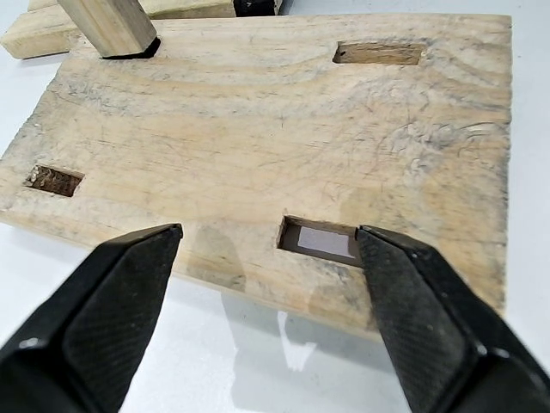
Q: I need the actual distance from point (349, 137) to point (292, 178), not the on-screen one. [cm]
A: 3.3
Q: Roughly how far is point (357, 145) from point (239, 239) in the actual scene? [cm]
A: 6.9
Q: Range to point (374, 192)? [cm]
A: 11.1
Q: Along the viewing direction, how far away is point (292, 173)? [cm]
A: 11.9
